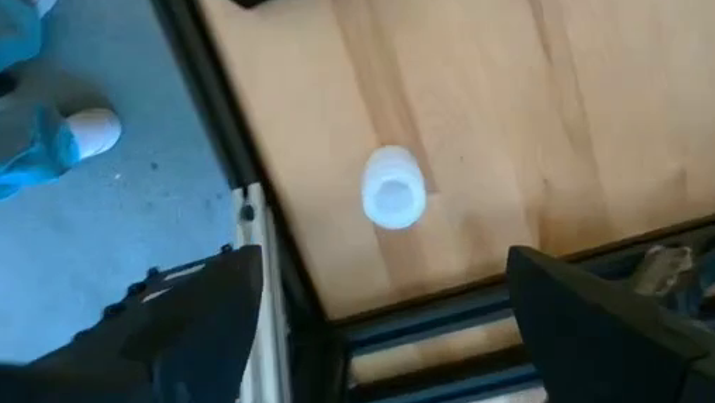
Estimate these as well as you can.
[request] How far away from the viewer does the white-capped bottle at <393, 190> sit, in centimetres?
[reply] Approximately 22.0 centimetres.
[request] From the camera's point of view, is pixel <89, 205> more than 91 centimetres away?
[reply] yes
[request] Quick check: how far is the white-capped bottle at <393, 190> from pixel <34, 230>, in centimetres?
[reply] Around 139.8 centimetres, point to point.
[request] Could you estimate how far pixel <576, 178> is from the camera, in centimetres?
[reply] 27.3 centimetres or so.
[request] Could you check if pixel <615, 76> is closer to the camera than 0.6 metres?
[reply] yes
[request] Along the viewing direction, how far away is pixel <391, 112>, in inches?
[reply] Roughly 10.5 inches.
